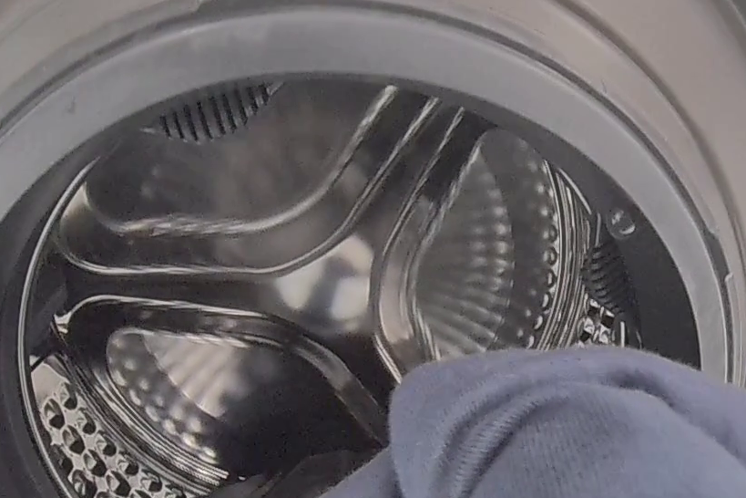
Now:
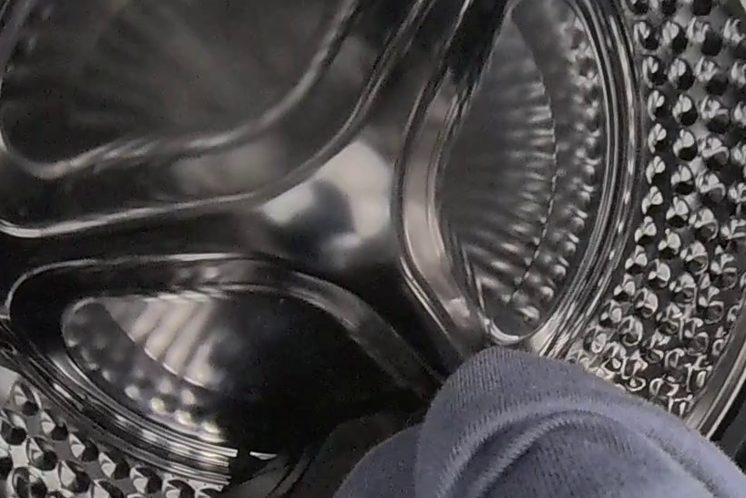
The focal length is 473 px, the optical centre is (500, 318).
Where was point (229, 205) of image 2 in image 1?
[251, 275]
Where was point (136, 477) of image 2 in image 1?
[142, 477]
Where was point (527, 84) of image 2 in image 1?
[491, 208]
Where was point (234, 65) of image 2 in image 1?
[267, 175]
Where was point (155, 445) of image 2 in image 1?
[161, 456]
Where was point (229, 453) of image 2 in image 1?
[221, 474]
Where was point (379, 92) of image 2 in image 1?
[366, 209]
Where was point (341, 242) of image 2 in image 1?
[332, 315]
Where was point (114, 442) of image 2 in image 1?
[129, 446]
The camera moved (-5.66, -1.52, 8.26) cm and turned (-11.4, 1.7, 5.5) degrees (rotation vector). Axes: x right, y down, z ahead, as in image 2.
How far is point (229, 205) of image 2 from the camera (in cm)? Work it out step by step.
Same point in image 1: (251, 275)
Lens distortion: too large to triangulate
Depth ≈ 26.6 cm
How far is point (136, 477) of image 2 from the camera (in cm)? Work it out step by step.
Same point in image 1: (142, 477)
Lens distortion: too large to triangulate
Depth ≈ 29.7 cm
